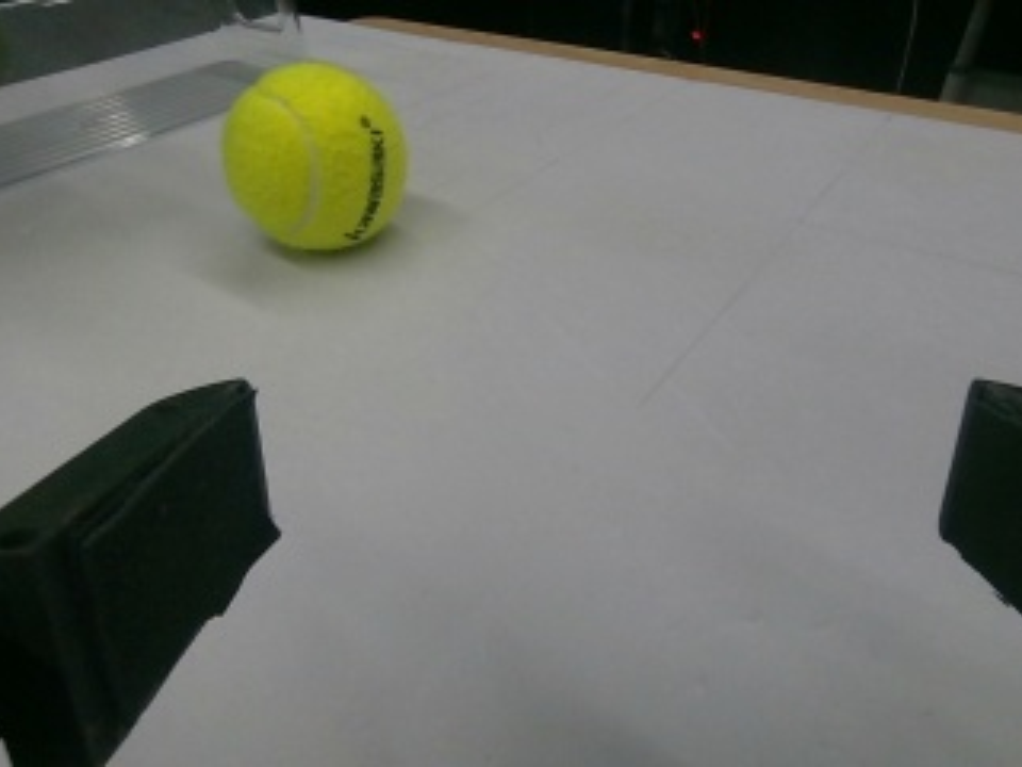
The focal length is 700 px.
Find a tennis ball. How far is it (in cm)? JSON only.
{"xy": [314, 139], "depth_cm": 22.9}
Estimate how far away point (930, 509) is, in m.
0.167
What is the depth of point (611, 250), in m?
0.265
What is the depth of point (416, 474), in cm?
17.9
